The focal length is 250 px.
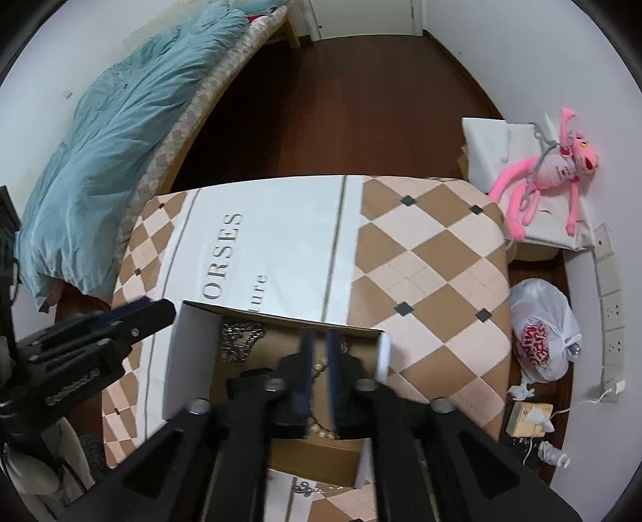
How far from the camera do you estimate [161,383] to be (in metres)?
0.254

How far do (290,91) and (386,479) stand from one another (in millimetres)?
1528

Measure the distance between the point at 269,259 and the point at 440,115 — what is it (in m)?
1.100

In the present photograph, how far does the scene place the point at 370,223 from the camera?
0.855 ft

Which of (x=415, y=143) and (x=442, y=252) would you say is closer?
(x=442, y=252)

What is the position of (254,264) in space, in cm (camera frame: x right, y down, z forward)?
(-7.3, -1.0, 27.6)

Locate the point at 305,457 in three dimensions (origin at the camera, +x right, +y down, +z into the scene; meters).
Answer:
(-0.011, 0.157, 0.167)

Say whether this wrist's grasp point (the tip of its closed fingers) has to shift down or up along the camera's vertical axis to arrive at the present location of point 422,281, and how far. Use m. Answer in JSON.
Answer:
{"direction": "up", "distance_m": 0.028}

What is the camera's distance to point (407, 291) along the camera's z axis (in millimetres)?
230

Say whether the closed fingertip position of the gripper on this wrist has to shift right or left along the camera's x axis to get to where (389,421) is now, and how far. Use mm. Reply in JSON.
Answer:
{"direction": "right", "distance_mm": 19}

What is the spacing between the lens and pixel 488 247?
0.725 ft

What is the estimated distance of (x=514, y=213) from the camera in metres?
0.426

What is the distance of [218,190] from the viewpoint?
1.084 ft

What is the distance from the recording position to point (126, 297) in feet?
1.031

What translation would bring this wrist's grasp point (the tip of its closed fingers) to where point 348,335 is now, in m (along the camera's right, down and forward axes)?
(0.026, 0.022, 0.095)

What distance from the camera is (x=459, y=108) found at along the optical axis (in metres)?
0.856

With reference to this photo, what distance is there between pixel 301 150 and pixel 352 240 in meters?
0.823

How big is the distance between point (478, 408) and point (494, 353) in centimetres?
5.7

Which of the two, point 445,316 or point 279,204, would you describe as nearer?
point 445,316

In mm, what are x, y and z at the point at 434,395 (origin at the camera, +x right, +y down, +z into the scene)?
(107, 114, 192)

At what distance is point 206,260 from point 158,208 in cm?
18.1

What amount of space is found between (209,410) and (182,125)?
68.5cm

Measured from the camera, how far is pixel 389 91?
967mm

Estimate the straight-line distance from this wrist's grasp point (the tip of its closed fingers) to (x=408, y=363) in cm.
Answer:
12.3

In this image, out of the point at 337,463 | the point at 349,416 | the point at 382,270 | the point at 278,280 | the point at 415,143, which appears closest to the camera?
the point at 349,416

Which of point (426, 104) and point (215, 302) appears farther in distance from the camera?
point (426, 104)

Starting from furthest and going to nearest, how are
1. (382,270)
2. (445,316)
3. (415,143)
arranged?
(415,143) → (382,270) → (445,316)
